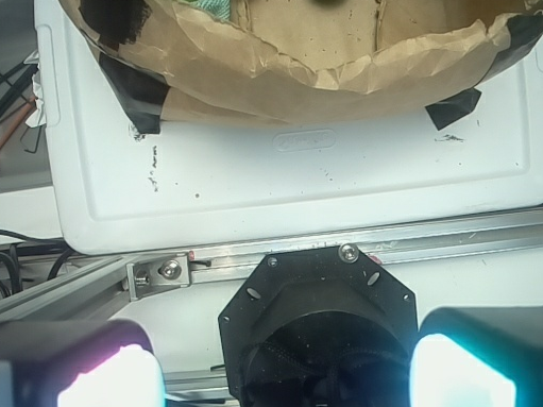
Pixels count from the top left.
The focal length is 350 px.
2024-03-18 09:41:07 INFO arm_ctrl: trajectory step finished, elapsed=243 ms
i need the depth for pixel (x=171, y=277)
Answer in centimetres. I'd estimate 27.9 cm.
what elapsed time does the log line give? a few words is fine 243 ms
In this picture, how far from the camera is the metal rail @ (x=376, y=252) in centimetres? I'd estimate 27.4 cm.
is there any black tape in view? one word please yes
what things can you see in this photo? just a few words paper bag, white plastic lid, metal rails, black bracket, glowing gripper fingers
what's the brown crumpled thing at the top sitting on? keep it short a white plastic lid or bin
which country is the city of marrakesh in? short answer morocco
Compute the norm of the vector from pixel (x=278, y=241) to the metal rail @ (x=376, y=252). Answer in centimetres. About 7.8 cm apart.
